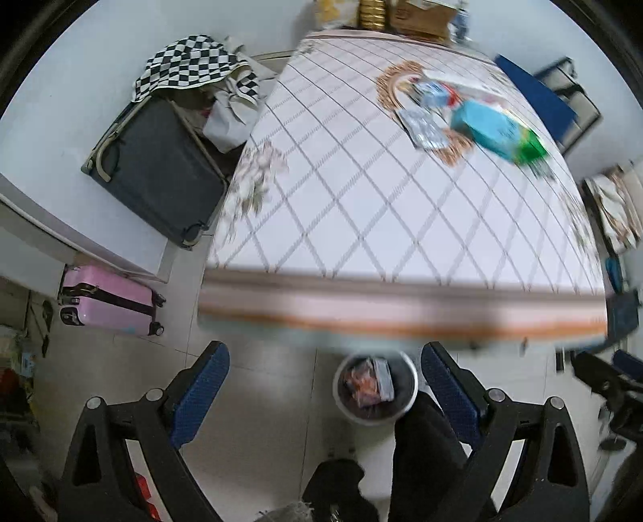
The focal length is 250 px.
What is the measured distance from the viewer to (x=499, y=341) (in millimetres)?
220

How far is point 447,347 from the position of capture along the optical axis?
233mm

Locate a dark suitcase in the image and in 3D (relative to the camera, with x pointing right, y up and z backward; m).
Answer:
(161, 169), at (-0.632, 0.403, -0.747)

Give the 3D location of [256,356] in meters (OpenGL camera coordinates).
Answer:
(-0.265, -0.331, -0.914)

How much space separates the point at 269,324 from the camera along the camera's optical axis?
249 millimetres

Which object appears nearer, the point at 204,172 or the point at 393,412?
the point at 393,412

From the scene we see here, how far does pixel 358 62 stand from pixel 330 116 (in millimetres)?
270

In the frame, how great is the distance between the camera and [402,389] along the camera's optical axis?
2.225ft

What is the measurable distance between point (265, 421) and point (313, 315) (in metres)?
0.82

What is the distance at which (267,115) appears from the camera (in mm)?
361

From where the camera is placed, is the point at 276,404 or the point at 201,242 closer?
the point at 276,404

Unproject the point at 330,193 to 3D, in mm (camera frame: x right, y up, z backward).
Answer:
(8, 98, -294)

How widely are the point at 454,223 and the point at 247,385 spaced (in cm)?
91.7

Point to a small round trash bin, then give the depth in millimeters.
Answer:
[375, 387], 707 millimeters

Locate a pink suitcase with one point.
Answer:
(109,298)

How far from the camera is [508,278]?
0.24 metres

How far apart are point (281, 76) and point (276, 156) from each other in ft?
0.96

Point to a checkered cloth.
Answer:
(189, 64)

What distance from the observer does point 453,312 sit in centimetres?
23.5

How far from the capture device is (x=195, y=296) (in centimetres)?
101.4

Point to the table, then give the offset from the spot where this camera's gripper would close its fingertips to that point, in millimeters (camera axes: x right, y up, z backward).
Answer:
(362, 209), offset (46, 110, -152)

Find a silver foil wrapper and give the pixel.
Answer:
[424,129]

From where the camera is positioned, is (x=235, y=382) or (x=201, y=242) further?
(x=201, y=242)
